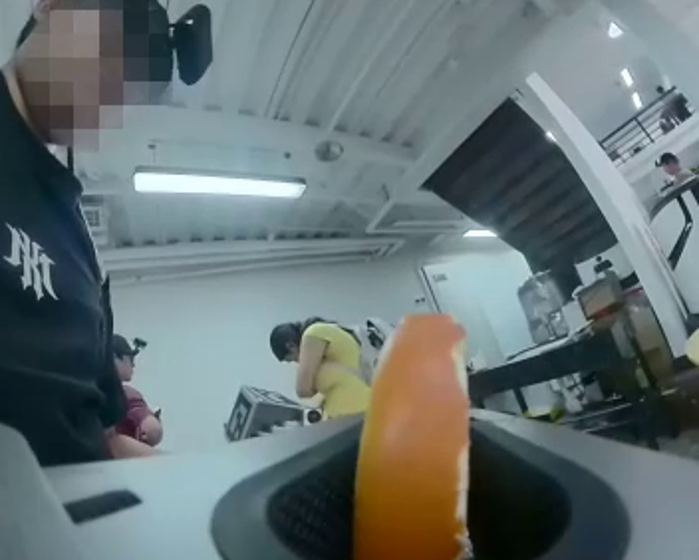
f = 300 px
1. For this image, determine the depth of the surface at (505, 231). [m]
About 3.183 m.
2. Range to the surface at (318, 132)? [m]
About 2.135 m.
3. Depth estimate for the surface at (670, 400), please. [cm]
About 99.3 cm.
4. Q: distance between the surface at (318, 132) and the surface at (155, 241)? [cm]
About 193.7 cm.
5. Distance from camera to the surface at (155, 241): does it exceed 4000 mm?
No.
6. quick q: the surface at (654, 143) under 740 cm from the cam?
Yes.
